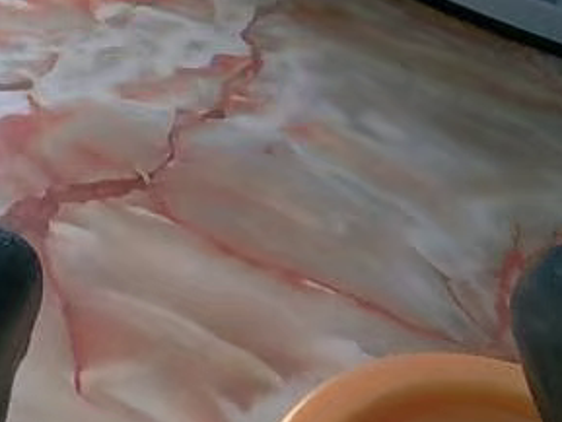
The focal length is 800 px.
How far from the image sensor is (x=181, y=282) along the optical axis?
26.5 centimetres

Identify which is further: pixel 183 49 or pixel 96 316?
pixel 183 49

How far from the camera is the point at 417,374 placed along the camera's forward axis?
0.172 meters

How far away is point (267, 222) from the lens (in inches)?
12.30

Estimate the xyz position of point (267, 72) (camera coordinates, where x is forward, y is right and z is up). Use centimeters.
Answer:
(43.3, -0.9, 7.6)

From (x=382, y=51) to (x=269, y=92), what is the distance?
0.141 metres

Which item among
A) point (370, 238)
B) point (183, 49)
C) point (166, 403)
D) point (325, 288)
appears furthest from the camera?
point (183, 49)

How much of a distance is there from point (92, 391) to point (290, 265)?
10.3 cm

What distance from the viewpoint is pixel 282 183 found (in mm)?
342

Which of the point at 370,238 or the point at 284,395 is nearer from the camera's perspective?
the point at 284,395

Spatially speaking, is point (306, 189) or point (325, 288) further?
point (306, 189)

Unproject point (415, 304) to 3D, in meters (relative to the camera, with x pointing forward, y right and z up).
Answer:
(0.298, 0.050, -0.035)

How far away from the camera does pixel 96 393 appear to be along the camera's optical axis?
0.703 ft

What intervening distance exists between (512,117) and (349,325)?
27.5 centimetres

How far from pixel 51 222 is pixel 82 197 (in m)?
0.022

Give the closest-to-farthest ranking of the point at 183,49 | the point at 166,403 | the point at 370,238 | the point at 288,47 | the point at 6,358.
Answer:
the point at 6,358
the point at 166,403
the point at 370,238
the point at 183,49
the point at 288,47

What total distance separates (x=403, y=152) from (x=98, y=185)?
0.175 metres

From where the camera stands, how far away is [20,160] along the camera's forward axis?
11.40 inches

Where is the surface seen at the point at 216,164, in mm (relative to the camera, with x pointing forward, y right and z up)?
(337, -28, 20)

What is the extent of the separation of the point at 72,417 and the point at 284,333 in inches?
3.23

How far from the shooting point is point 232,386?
0.235m

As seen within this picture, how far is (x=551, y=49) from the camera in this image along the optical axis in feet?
2.189

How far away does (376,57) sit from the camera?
1.674ft
